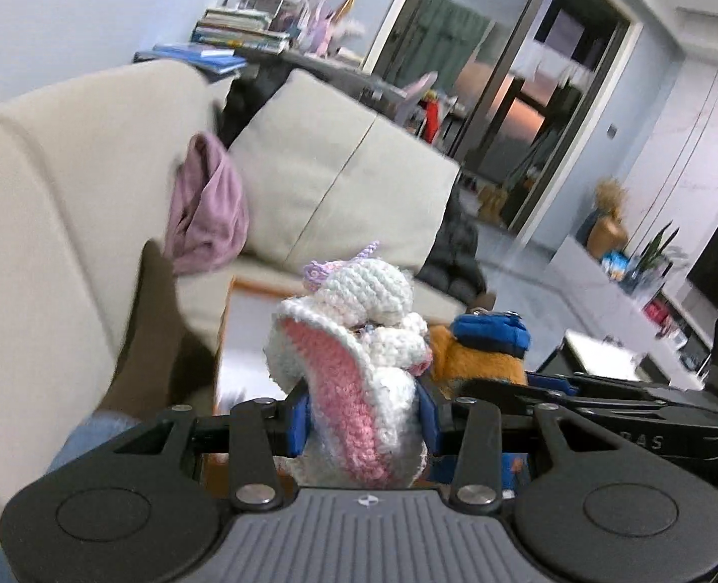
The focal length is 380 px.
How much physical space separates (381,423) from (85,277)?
1.246 ft

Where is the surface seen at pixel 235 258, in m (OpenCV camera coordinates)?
(-0.205, -0.054, 0.597)

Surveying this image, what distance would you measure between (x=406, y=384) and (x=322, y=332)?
0.033m

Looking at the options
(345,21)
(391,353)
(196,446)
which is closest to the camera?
(196,446)

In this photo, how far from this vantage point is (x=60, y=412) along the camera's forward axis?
9.88 inches

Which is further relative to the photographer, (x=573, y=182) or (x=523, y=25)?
(x=573, y=182)

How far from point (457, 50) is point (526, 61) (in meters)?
0.621

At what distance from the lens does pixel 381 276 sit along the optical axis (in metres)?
0.147

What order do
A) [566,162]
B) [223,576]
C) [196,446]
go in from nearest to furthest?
[223,576]
[196,446]
[566,162]

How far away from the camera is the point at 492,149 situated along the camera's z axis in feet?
12.319

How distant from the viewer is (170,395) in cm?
35.4

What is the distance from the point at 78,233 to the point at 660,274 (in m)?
2.905

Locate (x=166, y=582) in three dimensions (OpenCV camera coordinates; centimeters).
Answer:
(-2.7, 4.0, 3.5)

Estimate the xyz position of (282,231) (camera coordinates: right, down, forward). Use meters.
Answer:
(-0.127, -0.099, 0.605)

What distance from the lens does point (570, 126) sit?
8.377 feet

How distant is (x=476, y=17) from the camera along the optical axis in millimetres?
2514

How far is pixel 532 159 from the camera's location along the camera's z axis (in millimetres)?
3412

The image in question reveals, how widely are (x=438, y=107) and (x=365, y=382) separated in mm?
1910

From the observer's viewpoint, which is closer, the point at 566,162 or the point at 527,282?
the point at 527,282

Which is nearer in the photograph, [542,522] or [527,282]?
[542,522]

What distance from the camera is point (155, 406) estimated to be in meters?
0.322

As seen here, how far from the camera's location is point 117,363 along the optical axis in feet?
1.301

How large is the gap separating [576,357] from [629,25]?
9.956 ft
